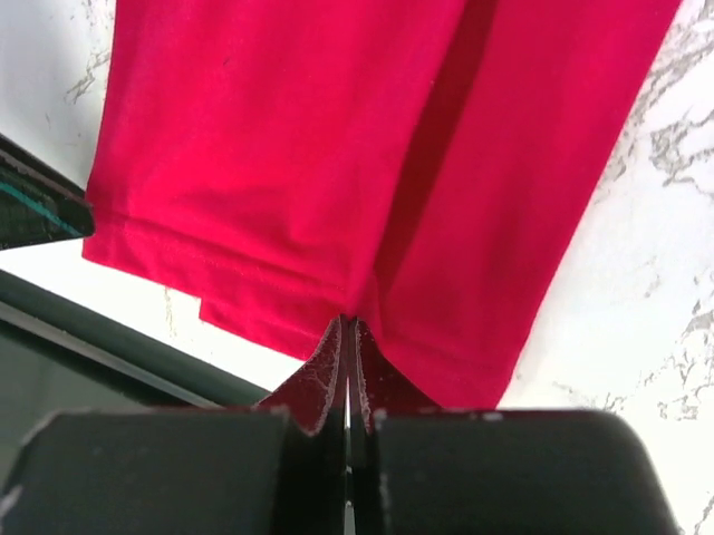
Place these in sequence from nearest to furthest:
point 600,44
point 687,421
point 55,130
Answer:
1. point 600,44
2. point 687,421
3. point 55,130

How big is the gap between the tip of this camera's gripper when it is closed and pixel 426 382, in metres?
0.04

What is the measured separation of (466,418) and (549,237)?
0.12 m

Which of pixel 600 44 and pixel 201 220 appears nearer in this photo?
pixel 600 44

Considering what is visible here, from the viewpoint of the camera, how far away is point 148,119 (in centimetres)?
16.6

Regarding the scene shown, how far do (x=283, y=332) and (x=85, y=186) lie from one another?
0.11 meters

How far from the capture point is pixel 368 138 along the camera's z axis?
147 millimetres

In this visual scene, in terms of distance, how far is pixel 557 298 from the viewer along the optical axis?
148 millimetres

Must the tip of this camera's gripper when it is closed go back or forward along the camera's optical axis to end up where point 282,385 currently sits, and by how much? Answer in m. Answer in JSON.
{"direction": "back", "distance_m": 0.058}

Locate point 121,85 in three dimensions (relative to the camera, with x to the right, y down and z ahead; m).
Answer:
(-0.090, -0.070, 0.165)

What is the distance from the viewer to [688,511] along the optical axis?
6.06 inches

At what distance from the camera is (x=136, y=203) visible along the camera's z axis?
17.4cm

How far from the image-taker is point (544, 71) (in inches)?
5.09

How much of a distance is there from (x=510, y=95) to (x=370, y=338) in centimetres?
8.5

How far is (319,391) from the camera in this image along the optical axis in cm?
8.5

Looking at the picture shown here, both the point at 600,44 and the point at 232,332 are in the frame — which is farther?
the point at 232,332

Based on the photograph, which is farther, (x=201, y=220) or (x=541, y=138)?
(x=201, y=220)

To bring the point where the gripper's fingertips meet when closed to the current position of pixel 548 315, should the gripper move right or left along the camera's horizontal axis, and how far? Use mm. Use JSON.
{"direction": "right", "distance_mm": 69}

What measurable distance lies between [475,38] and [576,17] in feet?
0.09

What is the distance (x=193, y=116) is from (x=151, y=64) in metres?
0.03

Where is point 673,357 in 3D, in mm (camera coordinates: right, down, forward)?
(105, 29, 143)

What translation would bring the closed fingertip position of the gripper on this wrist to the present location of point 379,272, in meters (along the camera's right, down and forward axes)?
(0.011, -0.019, 0.006)

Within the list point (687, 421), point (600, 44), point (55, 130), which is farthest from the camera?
point (55, 130)

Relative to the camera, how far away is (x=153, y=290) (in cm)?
19.3

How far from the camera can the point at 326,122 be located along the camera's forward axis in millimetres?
152

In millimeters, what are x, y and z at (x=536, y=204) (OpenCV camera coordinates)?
(58, -20, 139)

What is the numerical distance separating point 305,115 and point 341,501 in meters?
0.13
